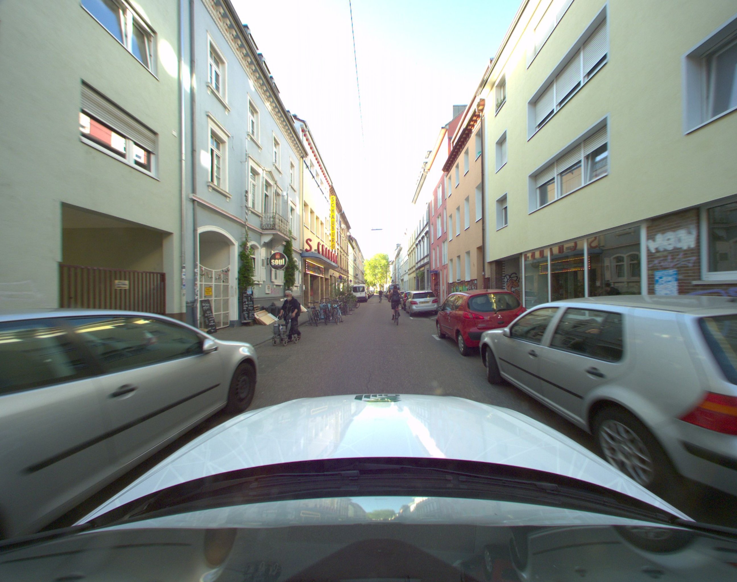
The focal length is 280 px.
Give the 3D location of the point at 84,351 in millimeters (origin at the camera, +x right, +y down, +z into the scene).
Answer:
(-2045, 437, 1952)

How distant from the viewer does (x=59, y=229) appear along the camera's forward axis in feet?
17.2

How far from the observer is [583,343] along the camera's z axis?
264 centimetres

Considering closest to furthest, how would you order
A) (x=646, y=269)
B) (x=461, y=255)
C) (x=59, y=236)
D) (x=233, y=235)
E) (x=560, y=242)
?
(x=59, y=236) < (x=646, y=269) < (x=560, y=242) < (x=233, y=235) < (x=461, y=255)

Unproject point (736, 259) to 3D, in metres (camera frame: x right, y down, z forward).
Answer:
(6.18, -0.50, 4.70)

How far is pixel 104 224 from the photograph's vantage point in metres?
7.91

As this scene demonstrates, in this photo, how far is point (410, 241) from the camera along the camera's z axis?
4939 cm

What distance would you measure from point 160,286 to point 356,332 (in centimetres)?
633

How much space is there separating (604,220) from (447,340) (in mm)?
5065

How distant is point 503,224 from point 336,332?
9.23m

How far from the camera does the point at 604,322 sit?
2481 millimetres

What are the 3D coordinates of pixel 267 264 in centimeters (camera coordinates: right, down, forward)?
(-582, -137, 1509)

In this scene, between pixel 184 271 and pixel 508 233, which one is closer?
pixel 184 271

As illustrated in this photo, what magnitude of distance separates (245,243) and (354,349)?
319 inches

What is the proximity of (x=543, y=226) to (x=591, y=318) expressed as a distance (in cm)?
804

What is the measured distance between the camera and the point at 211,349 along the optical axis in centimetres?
301

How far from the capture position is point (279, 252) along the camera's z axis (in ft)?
49.4

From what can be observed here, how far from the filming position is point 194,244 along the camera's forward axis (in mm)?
9017

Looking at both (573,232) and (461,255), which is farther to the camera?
(461,255)

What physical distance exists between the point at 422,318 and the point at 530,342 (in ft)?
39.7

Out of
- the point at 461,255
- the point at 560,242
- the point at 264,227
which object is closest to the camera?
the point at 560,242

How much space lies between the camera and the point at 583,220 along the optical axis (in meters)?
7.58

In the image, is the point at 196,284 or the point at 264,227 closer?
the point at 196,284
